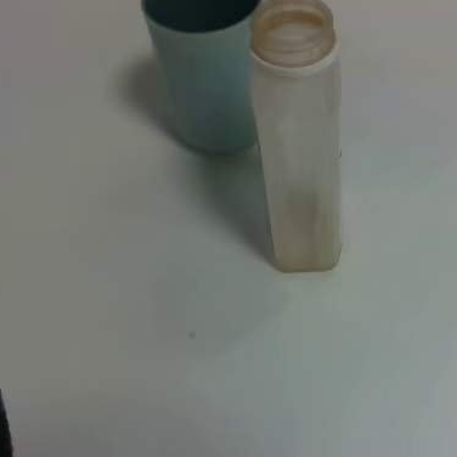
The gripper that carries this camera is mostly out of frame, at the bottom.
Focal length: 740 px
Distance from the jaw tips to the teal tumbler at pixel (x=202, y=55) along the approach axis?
About 32.2cm.
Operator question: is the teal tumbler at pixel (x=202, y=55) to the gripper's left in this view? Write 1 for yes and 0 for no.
1
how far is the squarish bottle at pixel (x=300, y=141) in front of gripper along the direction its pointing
About 23.0cm.
